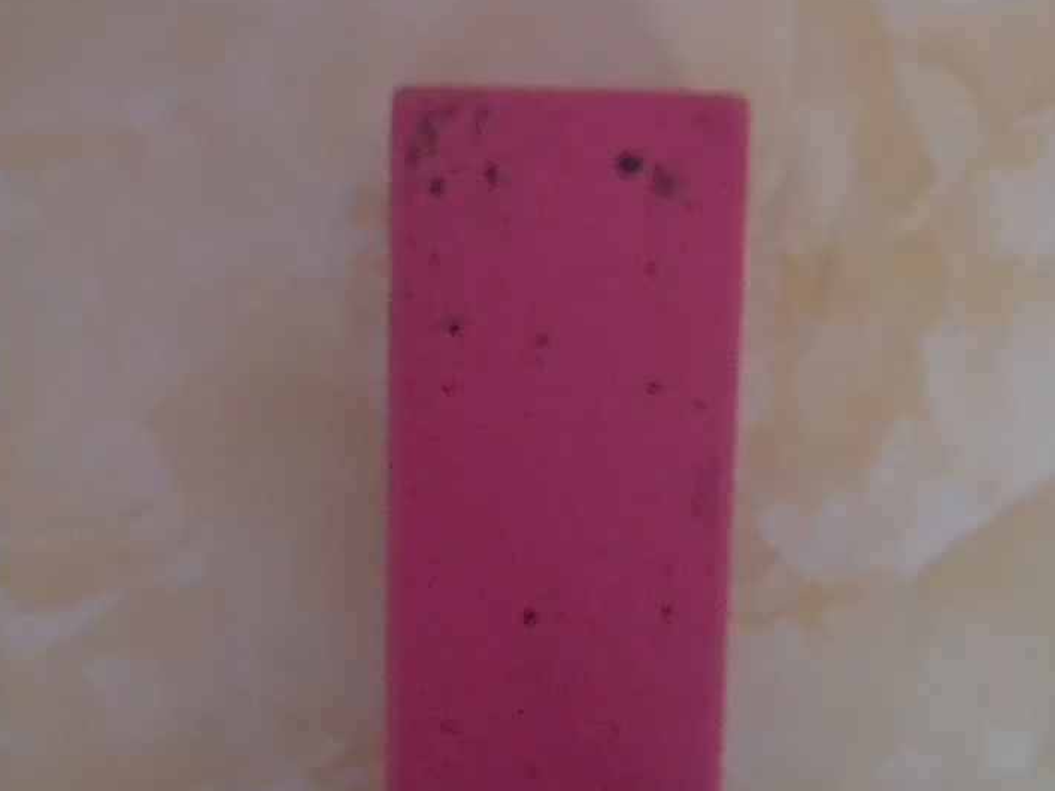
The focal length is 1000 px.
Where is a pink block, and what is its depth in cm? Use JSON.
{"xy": [564, 199], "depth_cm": 7.7}
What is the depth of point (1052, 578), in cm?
9.6
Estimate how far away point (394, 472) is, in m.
0.080
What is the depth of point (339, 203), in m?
0.093
